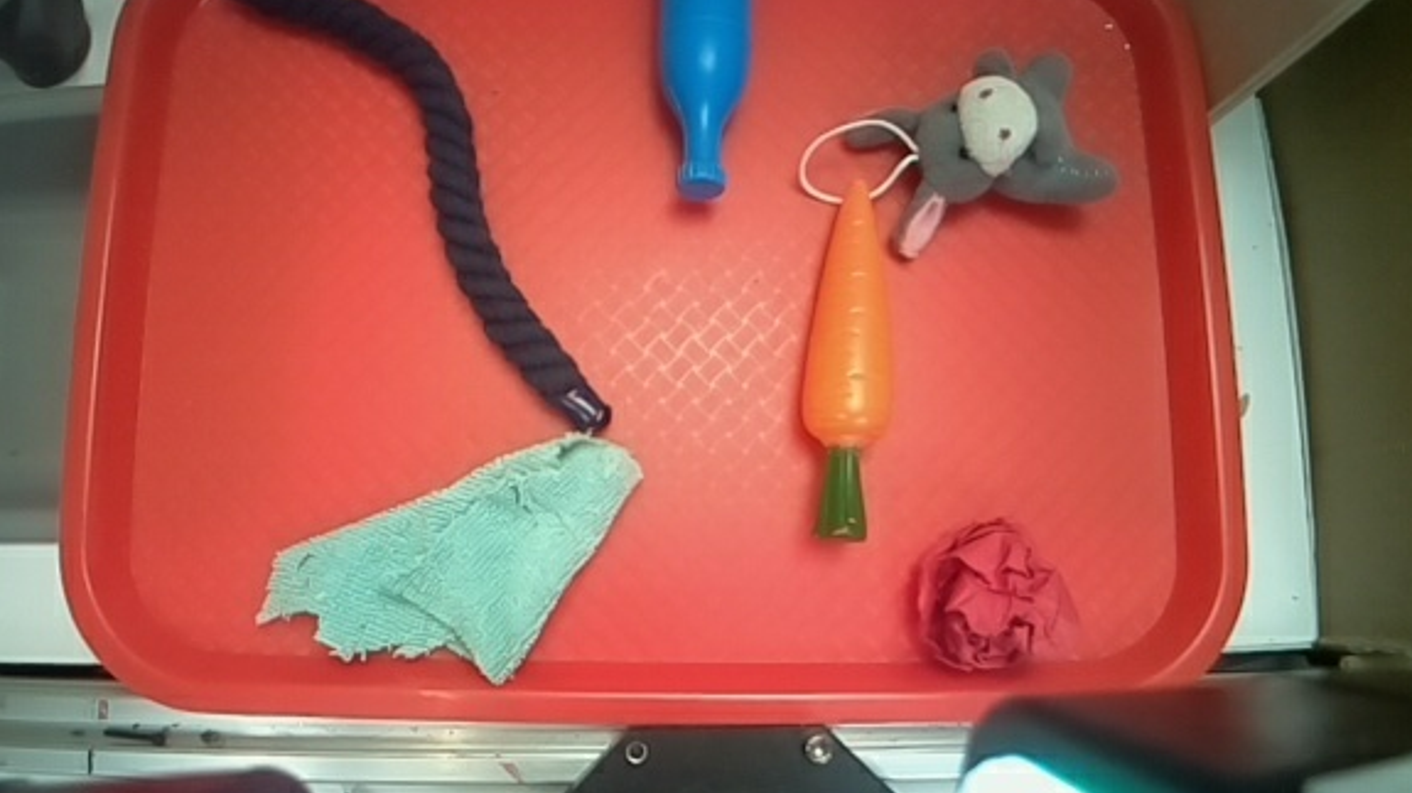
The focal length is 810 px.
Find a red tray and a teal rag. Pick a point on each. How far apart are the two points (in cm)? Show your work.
Red tray: pixel (89, 384), depth ≈ 26.6 cm
Teal rag: pixel (460, 565), depth ≈ 26.3 cm
Offset in the image plane ≈ 14.4 cm
Depth offset = 26.6 − 26.3 = 0.3 cm
Total distance = √(offset in the image plane² + depth offset²) = √(14.4² + 0.3²) = 14.4 cm
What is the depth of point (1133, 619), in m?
0.284
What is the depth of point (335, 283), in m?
0.282
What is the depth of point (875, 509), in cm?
28.3
